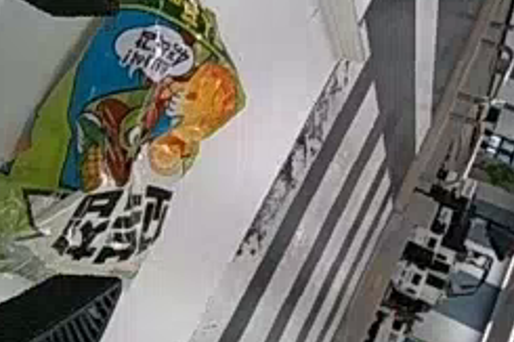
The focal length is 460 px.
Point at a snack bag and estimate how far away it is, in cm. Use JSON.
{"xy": [66, 217], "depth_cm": 25.2}
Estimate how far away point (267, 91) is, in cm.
55.3
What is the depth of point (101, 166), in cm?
25.7
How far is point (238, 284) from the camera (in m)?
2.636
